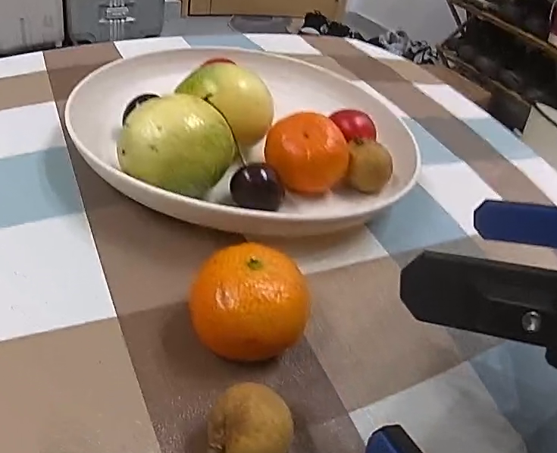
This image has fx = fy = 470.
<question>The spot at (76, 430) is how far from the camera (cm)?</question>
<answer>Around 12.4cm.</answer>
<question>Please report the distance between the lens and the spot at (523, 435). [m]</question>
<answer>Around 0.159m.</answer>
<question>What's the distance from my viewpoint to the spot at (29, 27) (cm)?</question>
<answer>Around 131.0cm.</answer>
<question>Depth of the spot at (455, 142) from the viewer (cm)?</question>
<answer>Around 34.9cm.</answer>
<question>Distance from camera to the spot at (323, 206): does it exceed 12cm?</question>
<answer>Yep.</answer>
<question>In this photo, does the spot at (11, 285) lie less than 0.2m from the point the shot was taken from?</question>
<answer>Yep.</answer>
